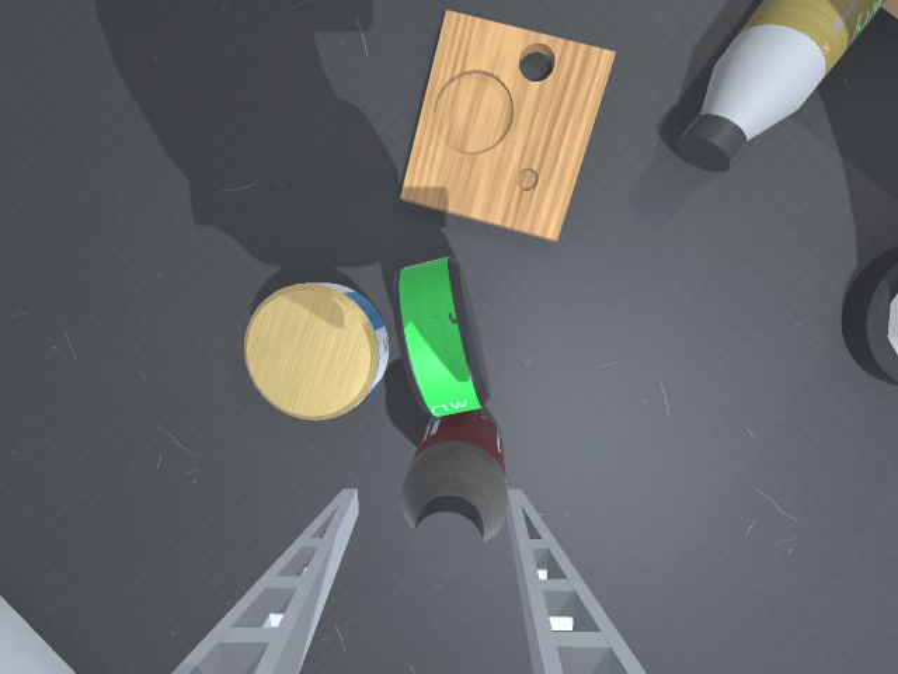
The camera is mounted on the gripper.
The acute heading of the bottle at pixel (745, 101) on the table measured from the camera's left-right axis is 54°.
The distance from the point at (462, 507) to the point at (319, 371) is 12.4 centimetres.
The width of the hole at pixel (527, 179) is 1.3 centimetres.
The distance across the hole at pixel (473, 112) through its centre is 4.7 centimetres.
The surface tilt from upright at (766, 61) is 61°.
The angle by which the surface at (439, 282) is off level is 44°.
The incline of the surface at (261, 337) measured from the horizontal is 0°.
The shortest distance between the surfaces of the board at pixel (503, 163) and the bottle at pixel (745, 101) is 4.7 centimetres.
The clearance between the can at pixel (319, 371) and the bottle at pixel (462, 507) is 4.3 centimetres.
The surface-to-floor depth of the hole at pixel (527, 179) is 0.5 centimetres.
